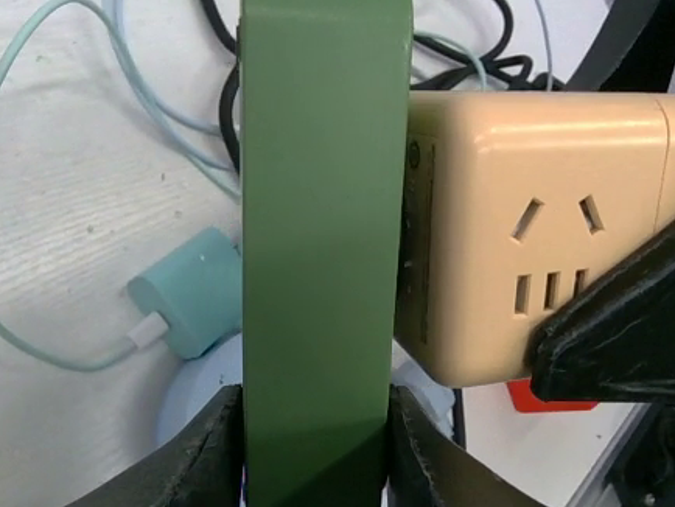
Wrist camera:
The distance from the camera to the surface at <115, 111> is 0.285 meters.
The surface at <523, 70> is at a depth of 0.478 meters.
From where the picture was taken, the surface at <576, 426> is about 0.441 meters away.
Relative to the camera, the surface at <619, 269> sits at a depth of 0.112 meters.
